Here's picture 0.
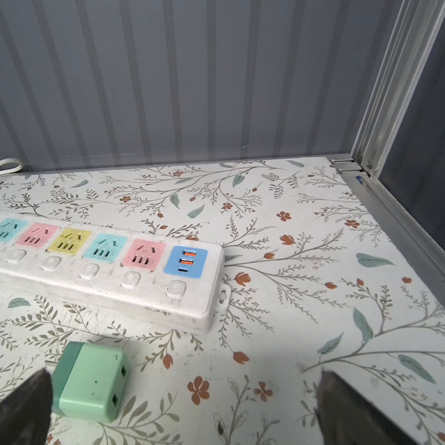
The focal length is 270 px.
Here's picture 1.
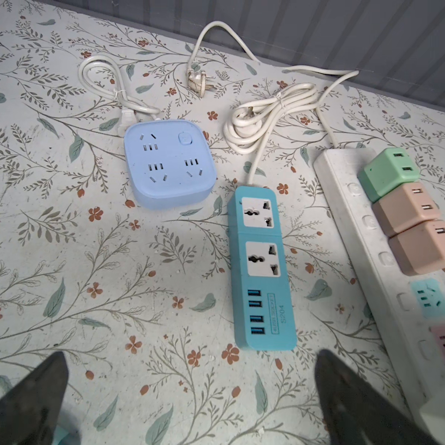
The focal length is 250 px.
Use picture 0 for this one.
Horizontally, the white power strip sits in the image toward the left.
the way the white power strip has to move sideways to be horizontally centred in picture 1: left.
